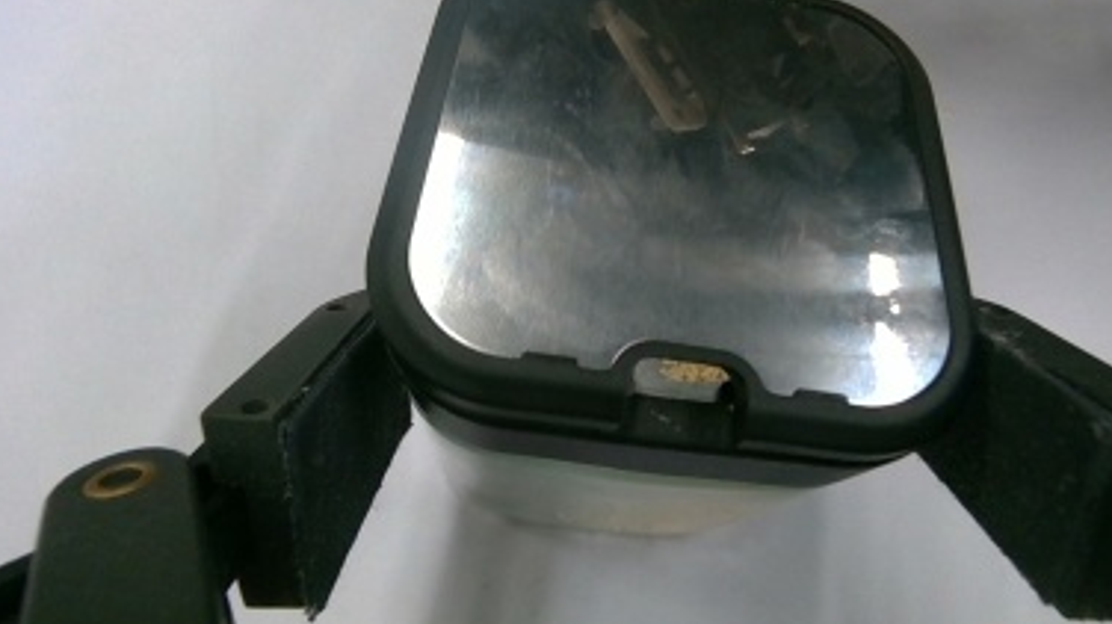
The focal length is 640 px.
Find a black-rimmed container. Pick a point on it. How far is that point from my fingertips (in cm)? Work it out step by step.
Where the fingertips would meet: pixel (646, 324), depth ≈ 11.2 cm
Black-rimmed container: pixel (669, 276), depth ≈ 7.1 cm
Ahead = object depth − fingertip depth = 7.1 − 11.2 = -4.1 cm
Right of the fingertips ≈ -0.1 cm
Down from the fingertips ≈ -0.6 cm
Distance = √(ahead² + right² + down²) = √((-4.1)² + (-0.1)² + (-0.6)²) = 4.1 cm
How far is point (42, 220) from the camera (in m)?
0.163
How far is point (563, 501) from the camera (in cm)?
10.1
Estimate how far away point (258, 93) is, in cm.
18.7
